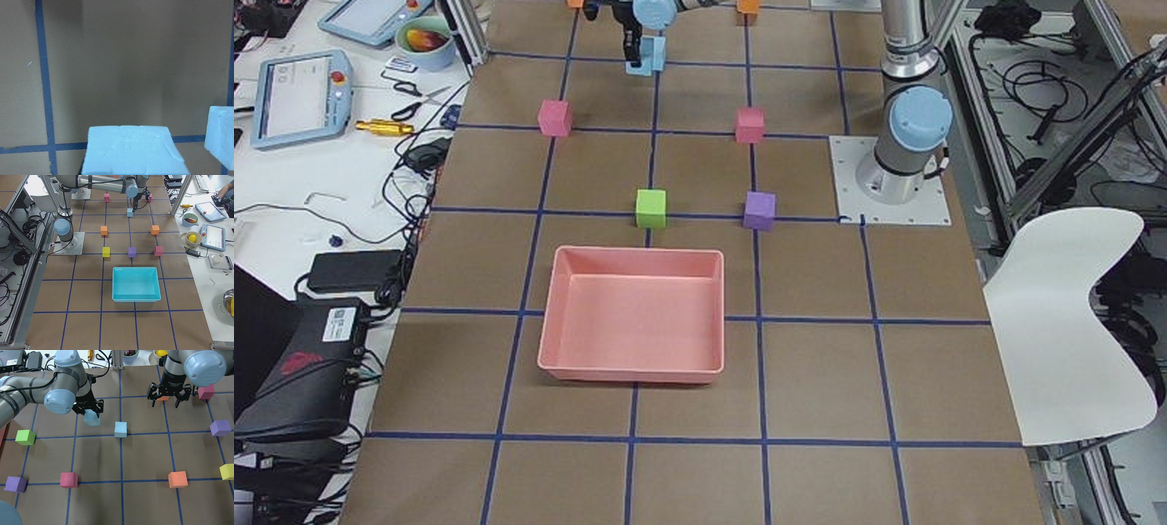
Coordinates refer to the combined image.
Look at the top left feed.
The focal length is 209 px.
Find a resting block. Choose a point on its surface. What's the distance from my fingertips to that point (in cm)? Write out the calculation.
Where the fingertips would meet: at (129, 165), depth ~ 16.0 cm
Resting block: at (233, 137), depth ~ 23.0 cm
Ahead = object depth - fingertip depth = 23.0 - 16.0 = 7.0 cm
Right of the fingertips ~ 12.1 cm
Down from the fingertips ~ -0.6 cm
Total distance = sqrt(ahead**2 + right**2 + down**2) = sqrt(7.0**2 + 12.1**2 + (-0.6)**2) = 14.0 cm
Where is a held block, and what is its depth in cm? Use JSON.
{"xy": [134, 155], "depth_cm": 12.7}
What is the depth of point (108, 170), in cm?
11.5
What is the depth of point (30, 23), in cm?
25.7
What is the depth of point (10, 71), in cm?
26.7
